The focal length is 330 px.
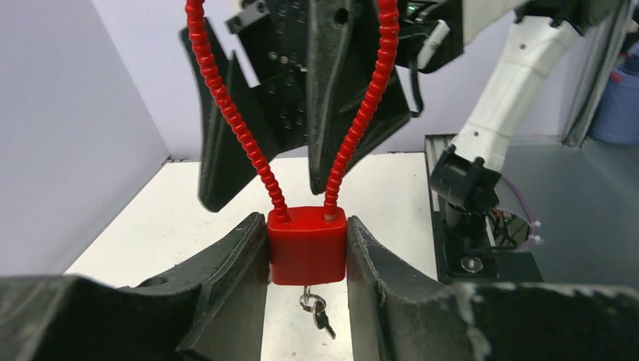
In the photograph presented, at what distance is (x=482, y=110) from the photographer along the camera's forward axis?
1.440 ft

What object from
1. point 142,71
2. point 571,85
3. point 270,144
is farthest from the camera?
point 142,71

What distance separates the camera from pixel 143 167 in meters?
0.885

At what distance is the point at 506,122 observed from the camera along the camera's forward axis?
0.424 meters

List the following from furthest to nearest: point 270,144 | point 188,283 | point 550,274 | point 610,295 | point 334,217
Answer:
point 550,274 → point 270,144 → point 334,217 → point 188,283 → point 610,295

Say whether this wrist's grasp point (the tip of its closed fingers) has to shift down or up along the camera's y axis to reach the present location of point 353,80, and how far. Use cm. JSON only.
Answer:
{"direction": "up", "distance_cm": 7.1}

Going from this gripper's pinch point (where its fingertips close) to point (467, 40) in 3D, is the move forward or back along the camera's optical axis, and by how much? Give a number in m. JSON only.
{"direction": "forward", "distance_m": 0.153}

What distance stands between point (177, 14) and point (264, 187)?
0.434 metres

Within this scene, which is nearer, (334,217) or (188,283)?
(188,283)

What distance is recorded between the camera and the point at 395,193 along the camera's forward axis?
660 millimetres

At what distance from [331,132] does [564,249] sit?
526 millimetres

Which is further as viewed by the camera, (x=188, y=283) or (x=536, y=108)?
(x=536, y=108)

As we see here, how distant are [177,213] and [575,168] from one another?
0.833 meters

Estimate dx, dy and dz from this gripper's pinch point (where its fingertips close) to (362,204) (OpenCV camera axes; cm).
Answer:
(9.4, 2.4, 50.0)

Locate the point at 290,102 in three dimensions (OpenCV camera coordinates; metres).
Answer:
(-0.018, -0.053, 0.213)

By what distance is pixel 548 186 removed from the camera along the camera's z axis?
601 mm

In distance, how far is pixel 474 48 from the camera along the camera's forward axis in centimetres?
64.9

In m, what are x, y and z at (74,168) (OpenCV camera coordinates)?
(-0.525, -0.035, 0.695)

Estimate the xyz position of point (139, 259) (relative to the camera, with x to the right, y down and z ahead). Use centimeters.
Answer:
(-34.8, 14.7, 63.3)

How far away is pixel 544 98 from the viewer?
67.4 centimetres

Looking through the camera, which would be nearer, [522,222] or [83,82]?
[522,222]

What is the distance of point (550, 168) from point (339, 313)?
0.513 metres

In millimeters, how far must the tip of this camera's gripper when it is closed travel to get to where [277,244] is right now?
23

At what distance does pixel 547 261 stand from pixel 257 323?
0.520 metres

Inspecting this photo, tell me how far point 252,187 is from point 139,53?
44.4 centimetres

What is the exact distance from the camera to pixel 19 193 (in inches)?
23.44

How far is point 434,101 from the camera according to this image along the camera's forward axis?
28.94 inches
